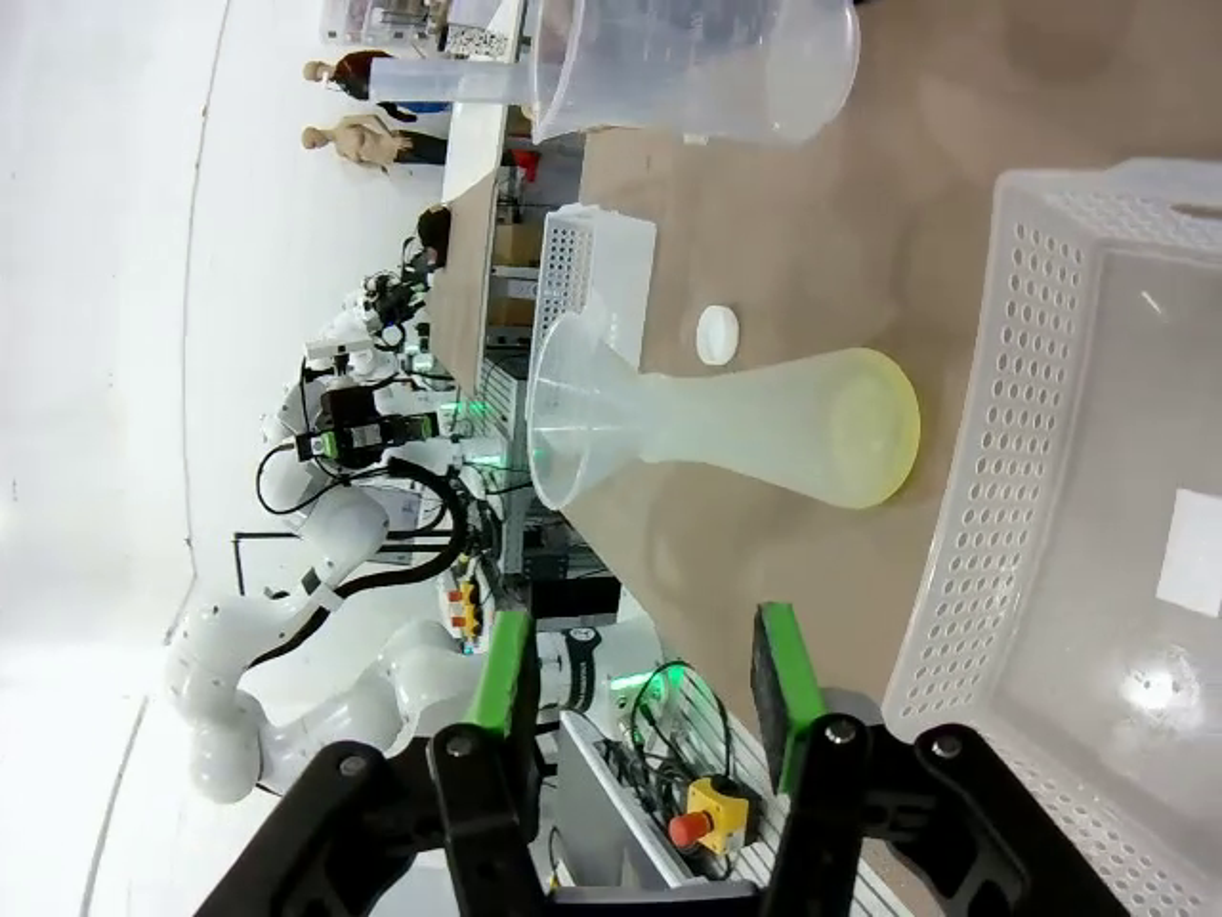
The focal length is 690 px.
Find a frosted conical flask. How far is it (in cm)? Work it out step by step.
Pixel: (825, 428)
Edges: (527, 410), (917, 410)
Size in the image = 917 - 527 = 390 px
Actual size ≈ 23.1 cm
Distance from the camera = focal length * actual size / size in the image = 690 * 23.1 / 390 = 40.9 cm
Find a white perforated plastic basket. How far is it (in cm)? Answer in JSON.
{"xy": [1041, 640], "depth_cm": 31.0}
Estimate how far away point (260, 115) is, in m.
3.797
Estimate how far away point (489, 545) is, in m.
2.142
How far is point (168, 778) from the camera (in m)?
2.846
